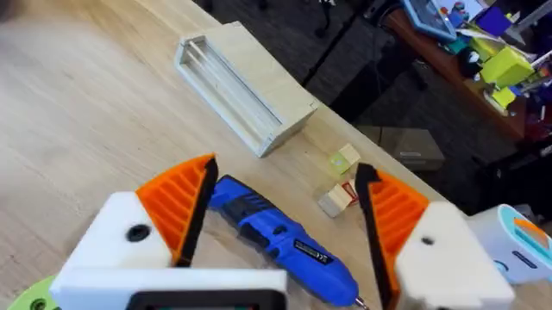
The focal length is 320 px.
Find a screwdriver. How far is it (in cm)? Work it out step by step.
Position in the image: (285, 237)
Edges: (276, 264), (304, 229)
Span in pixels = √((304 − 276)² + (264 − 229)²) = 45 px
True span ≈ 4.9 cm
Distance from the camera = focal length × true span ÷ span in pixels = 320 × 4.9 ÷ 45 = 34.8 cm
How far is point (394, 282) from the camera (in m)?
0.114
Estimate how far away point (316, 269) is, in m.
0.339
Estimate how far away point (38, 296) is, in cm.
24.4
